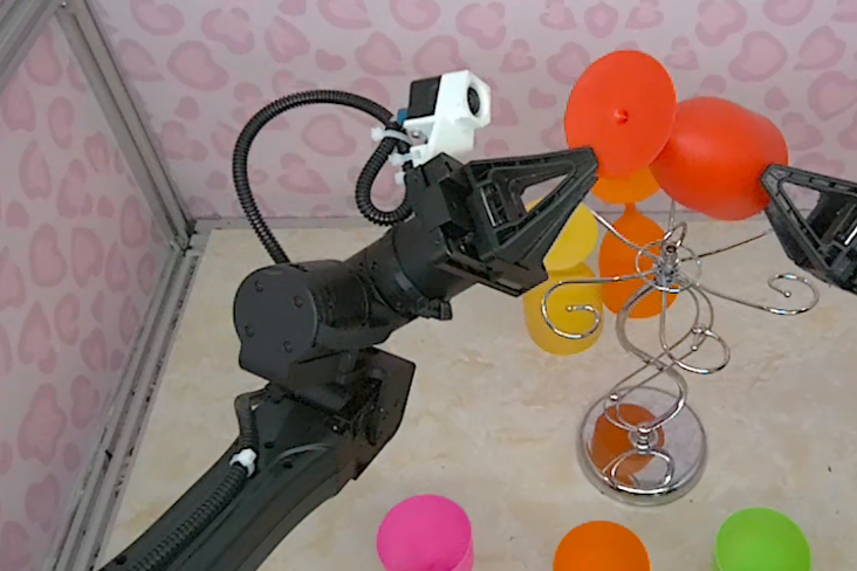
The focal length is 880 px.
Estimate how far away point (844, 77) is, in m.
1.098
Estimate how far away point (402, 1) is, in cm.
101.4
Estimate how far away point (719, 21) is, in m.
1.038
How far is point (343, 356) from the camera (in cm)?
53.4
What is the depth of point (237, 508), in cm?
49.1
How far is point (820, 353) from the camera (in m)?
1.084
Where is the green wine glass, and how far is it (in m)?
(763, 563), 0.807 m
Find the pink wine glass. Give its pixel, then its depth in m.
(425, 543), 0.792 m
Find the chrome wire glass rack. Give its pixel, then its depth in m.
(643, 444), 0.984 m
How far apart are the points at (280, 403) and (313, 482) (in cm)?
5.7
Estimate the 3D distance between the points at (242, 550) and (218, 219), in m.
0.789
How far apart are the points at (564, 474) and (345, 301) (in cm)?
53.2
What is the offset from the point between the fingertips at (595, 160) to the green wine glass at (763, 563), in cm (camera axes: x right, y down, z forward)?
16.9, 32.7, 28.6
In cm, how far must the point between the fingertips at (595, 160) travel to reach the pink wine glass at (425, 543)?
43.2
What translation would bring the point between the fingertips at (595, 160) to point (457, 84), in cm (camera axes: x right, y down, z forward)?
-8.7, -5.5, 4.1
